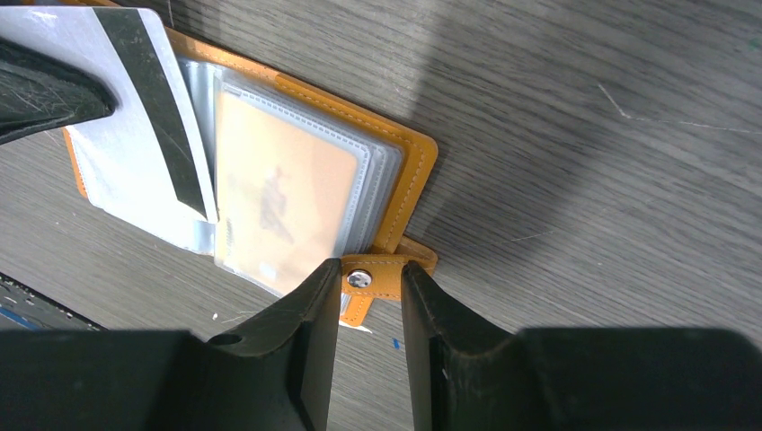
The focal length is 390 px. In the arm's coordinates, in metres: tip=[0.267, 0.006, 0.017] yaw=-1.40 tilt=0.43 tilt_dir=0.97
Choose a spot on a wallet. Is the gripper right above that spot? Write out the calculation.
Wallet: at (395, 249)
Where the gripper would land: (368, 267)
Error right in the picture ~ 0.009 m
Error up in the picture ~ 0.008 m
Picture right, in the arm's axes = (cos(yaw), sin(yaw)) = (cos(-1.40), sin(-1.40)) = (0.170, -0.985)
Picture up, in the arm's axes = (-sin(yaw), cos(yaw)) = (0.985, 0.170)
Move = error right * picture right + error up * picture up = 0.009 * (0.170, -0.985) + 0.008 * (0.985, 0.170) = (0.009, -0.008) m
New position = tip + move = (0.267, 0.006) + (0.009, -0.008) = (0.276, -0.002) m
Distance to move = sqrt(0.009**2 + (-0.008)**2) = 0.012 m
Lined up (within 0.02 m)? 0.012 < 0.02, so yes
